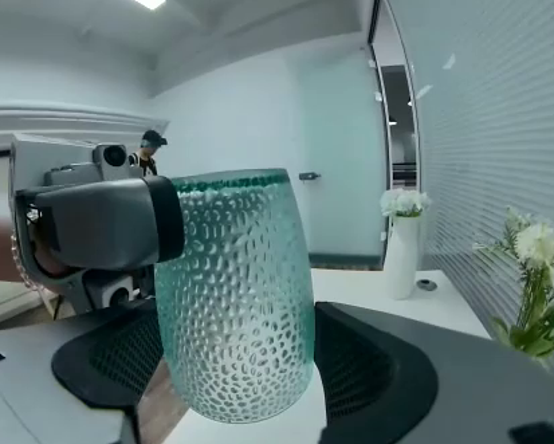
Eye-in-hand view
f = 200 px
Question: From the point at 291,99, how far is the point at 350,246?
A: 1.73 metres
B: 3.36 metres
C: 0.89 metres
Answer: A

Question: Give the 3D distance separating the point at 240,117 and the point at 226,26.
A: 1.32 metres
B: 3.00 metres
C: 1.99 metres
D: 4.52 metres
Answer: A

Question: distance from camera to the point at 353,262?
A: 1.22 metres
B: 2.31 metres
Answer: B

Question: Of the two, the point at 333,124 and the point at 350,246, which one is farther back?
A: the point at 333,124
B: the point at 350,246
Answer: B

Question: quick q: the point at 226,26 farther from cam than the point at 89,116?
A: Yes
B: No
Answer: A

Question: How far is the point at 291,99 from me, looking through this camera?
A: 1.97 metres
B: 0.93 metres
Answer: A

Question: How much distance separates the camera from the point at 240,117?
A: 1.01 metres
B: 2.19 metres
Answer: B

